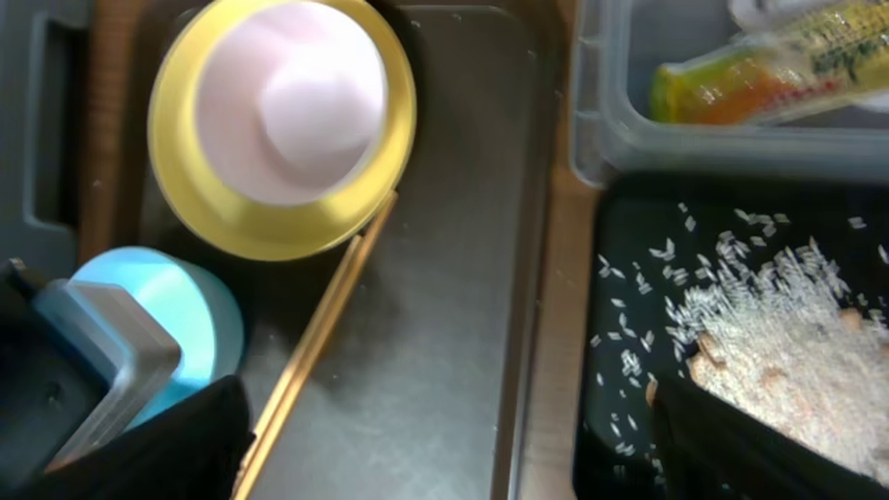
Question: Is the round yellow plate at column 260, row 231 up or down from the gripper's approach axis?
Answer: To aim directly at the round yellow plate at column 260, row 231, the end effector must shift, in its own frame, down.

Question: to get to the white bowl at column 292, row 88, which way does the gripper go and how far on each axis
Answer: Estimate: 4.0 inches left, 1.7 inches up and 9.7 inches forward.

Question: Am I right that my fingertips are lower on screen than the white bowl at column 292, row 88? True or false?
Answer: True.

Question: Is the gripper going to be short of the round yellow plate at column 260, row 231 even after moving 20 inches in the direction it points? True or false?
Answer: False.

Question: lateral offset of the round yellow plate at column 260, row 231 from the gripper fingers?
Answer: About 4.9 inches left.

